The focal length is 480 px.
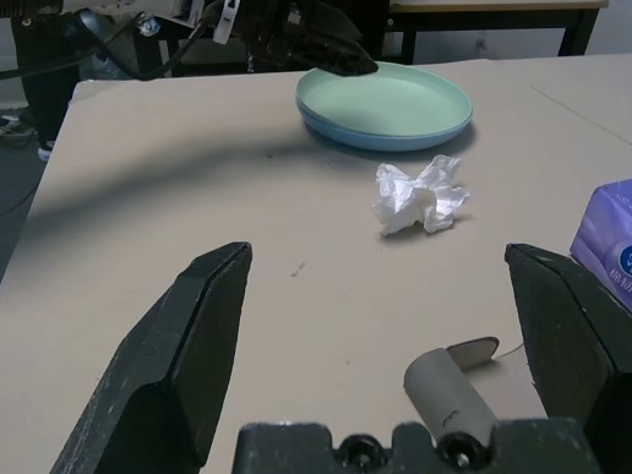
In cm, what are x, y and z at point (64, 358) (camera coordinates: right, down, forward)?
(-12.9, 6.2, 24.9)

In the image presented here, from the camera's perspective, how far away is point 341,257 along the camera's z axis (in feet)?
1.066

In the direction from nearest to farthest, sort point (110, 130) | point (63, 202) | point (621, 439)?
point (621, 439), point (63, 202), point (110, 130)

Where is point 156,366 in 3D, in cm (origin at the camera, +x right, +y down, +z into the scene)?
(-2.6, 2.1, 8.0)

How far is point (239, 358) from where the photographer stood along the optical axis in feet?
0.836

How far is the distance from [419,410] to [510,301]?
10.6 centimetres

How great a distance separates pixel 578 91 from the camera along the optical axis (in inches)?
24.68

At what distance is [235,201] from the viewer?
1.227 feet

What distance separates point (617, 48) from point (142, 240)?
5.947 feet

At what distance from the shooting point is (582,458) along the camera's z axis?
58mm

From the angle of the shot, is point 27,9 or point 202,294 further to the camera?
point 27,9

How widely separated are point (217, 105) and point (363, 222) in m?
0.256

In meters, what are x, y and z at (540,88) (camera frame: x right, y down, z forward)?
(0.304, -0.200, 0.625)

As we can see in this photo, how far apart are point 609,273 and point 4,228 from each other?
1850 millimetres

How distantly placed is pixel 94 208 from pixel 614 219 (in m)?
0.357

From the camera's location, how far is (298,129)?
487mm

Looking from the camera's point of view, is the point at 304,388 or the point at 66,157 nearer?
the point at 304,388

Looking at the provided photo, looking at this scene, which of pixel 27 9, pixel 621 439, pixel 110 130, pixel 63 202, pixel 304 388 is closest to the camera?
pixel 621 439

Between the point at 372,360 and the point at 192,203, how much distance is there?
190 millimetres

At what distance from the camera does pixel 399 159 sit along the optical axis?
0.443 meters

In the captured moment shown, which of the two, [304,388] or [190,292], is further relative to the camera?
[304,388]

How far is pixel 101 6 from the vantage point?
322 mm

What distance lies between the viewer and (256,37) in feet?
1.170
